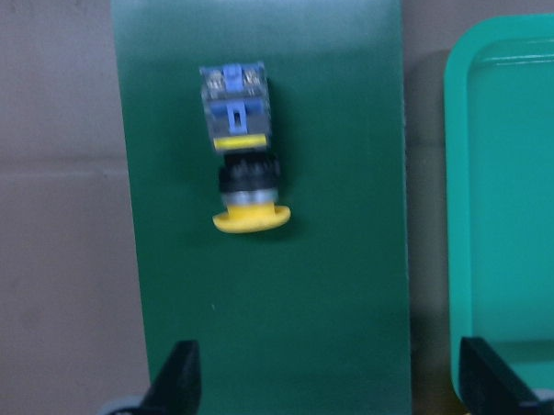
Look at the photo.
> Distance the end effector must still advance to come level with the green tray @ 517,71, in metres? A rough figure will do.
Along where the gripper points, the separation between its tips and the green tray @ 517,71 is 0.14 m.
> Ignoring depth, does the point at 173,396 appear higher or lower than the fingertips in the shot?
In the shot, the point at 173,396 appears lower than the fingertips.
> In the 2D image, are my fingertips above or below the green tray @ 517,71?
In the 2D image, the fingertips are below the green tray @ 517,71.
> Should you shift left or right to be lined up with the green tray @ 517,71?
Relative to the end effector, the green tray @ 517,71 falls on the right.
